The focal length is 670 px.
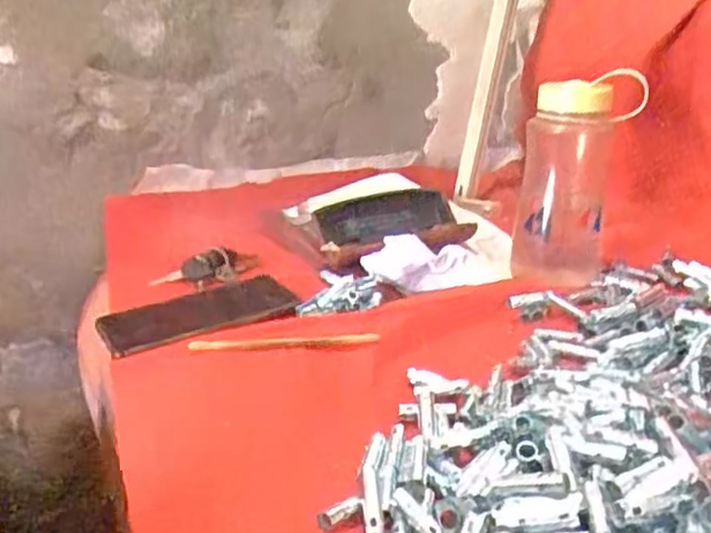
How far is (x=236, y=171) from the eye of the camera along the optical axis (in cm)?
82.2

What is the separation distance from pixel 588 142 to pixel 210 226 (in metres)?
0.44

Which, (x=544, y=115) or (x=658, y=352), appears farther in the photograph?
(x=544, y=115)

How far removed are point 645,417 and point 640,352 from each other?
0.435 feet

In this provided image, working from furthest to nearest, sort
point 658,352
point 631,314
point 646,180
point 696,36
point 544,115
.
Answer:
point 646,180, point 696,36, point 544,115, point 631,314, point 658,352

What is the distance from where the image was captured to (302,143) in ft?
3.01

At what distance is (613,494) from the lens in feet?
1.06

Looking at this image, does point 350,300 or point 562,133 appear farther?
point 562,133

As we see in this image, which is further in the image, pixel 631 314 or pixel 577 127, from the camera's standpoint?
pixel 577 127

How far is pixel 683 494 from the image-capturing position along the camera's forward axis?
1.035 ft

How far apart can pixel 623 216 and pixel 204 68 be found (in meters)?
0.55

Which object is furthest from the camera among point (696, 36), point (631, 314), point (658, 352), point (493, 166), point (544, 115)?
point (493, 166)

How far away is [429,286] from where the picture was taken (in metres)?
0.63

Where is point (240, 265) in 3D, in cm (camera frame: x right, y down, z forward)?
(-11.9, -0.1, 69.4)

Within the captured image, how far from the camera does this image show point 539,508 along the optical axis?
32.4 centimetres

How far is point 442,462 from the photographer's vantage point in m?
0.41

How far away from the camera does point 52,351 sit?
2.608ft

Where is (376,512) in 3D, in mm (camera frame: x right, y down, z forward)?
(12, 134, 363)

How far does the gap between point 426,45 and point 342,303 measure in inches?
22.54

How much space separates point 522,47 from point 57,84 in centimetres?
61.3

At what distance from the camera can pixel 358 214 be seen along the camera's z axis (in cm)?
74.8

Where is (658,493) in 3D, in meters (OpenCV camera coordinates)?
(0.144, 0.108, 0.317)

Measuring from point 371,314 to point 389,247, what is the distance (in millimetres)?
110
